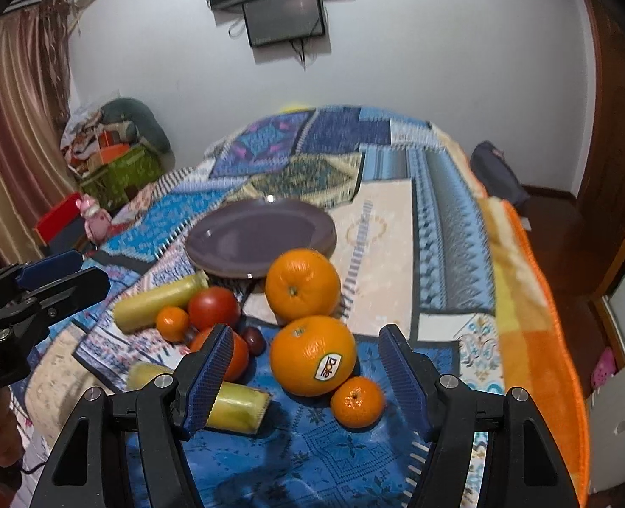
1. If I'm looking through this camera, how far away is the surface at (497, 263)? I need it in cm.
It's roughly 22.7 cm from the lens.
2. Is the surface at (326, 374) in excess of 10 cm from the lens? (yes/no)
Yes
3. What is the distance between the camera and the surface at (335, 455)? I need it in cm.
13.5 cm from the camera.
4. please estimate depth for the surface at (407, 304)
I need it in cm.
Roughly 22.7 cm.
